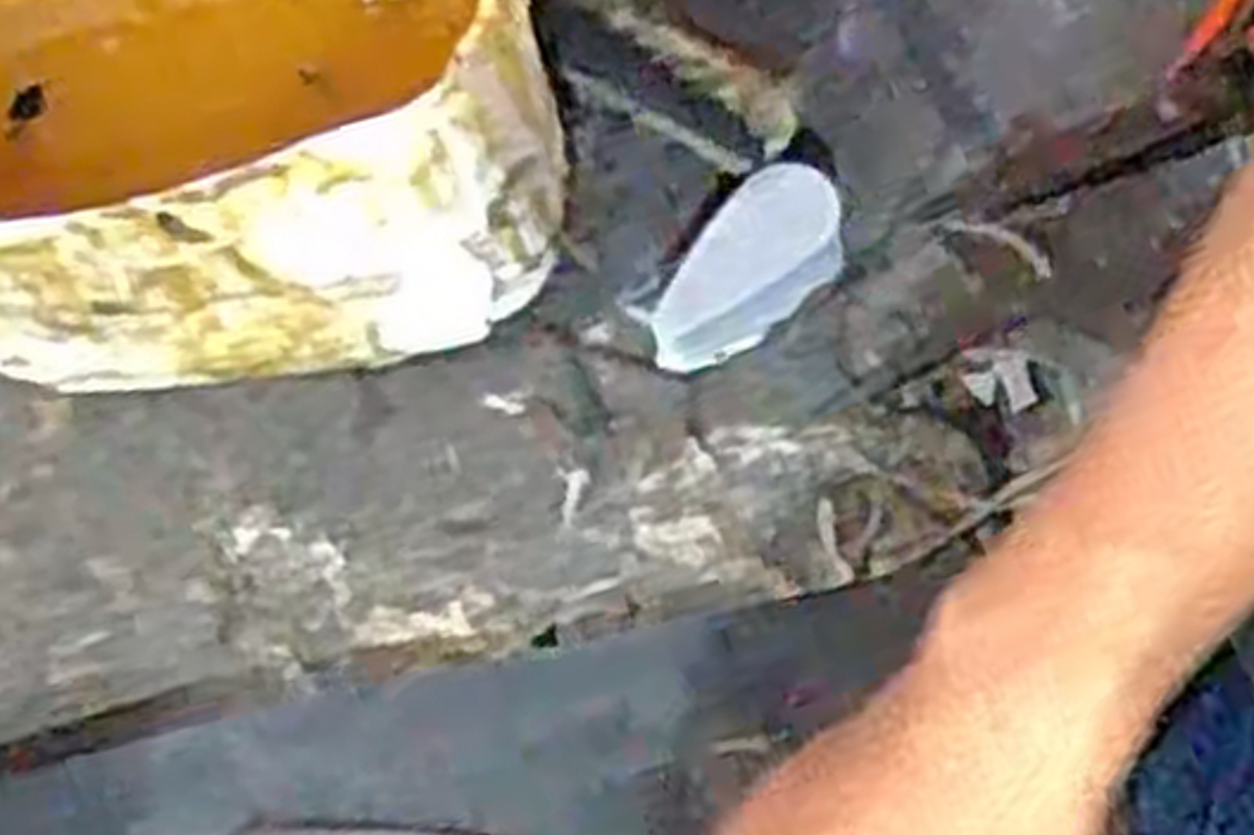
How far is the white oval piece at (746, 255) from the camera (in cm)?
59.1
